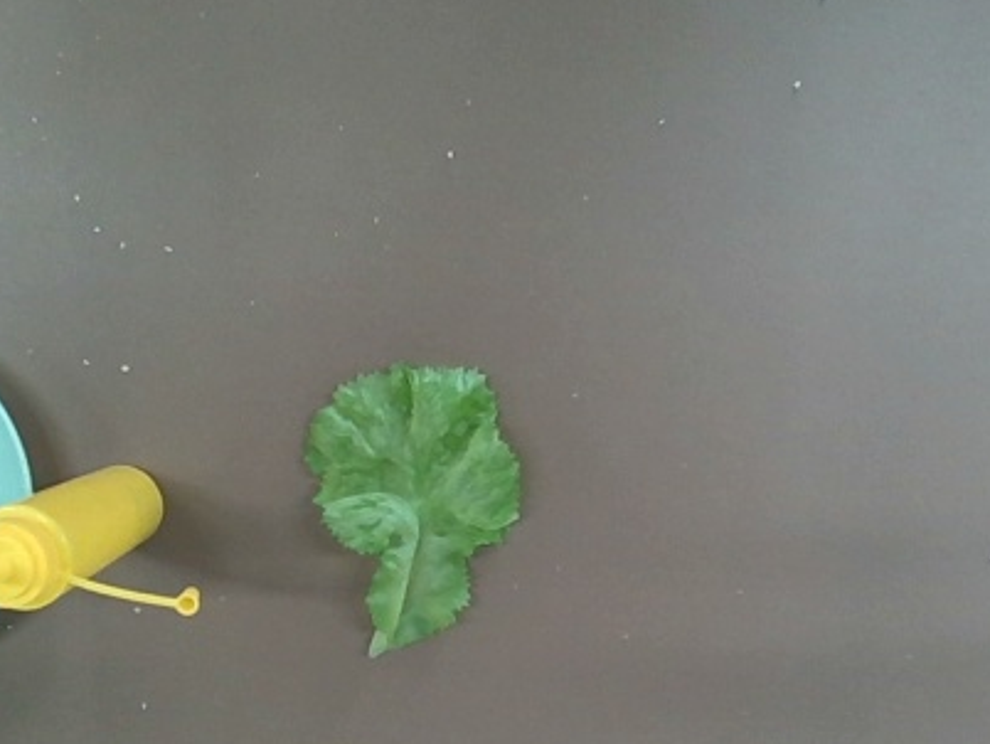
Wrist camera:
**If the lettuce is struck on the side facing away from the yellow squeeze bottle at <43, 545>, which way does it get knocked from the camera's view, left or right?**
left

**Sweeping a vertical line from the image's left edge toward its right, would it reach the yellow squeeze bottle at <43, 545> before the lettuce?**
yes

